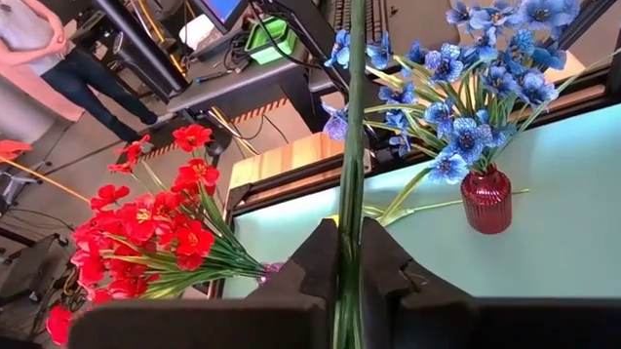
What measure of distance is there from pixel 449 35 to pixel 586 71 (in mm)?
247

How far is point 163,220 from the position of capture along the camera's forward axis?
28.2 cm

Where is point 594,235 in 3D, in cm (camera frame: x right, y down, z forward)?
(35.7, 7.7, 38.9)

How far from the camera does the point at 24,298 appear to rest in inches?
96.78

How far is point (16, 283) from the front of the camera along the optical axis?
252.9 cm

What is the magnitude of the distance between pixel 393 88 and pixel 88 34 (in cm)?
383.2

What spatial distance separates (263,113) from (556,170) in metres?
2.233

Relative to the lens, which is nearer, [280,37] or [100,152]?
[280,37]

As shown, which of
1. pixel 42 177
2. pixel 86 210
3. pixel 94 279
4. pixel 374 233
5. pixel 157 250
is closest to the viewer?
pixel 374 233

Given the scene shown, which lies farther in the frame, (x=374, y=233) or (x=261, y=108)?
(x=261, y=108)

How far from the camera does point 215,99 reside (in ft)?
2.780

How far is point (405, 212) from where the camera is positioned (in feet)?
1.716

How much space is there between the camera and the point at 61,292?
2.322 metres

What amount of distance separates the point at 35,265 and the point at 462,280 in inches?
130.61

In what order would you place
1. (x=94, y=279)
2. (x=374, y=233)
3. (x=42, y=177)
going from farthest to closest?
(x=42, y=177) → (x=94, y=279) → (x=374, y=233)

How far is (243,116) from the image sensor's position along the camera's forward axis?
2.637m

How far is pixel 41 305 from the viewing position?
7.716 feet

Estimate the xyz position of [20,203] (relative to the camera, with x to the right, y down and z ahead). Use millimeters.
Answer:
(-3482, 347, 3775)

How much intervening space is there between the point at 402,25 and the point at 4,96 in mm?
5577

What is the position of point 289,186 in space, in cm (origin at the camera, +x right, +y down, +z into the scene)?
(-4.6, 2.6, 68.0)

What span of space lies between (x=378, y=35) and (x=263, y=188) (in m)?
0.442

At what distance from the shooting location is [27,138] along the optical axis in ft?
14.650
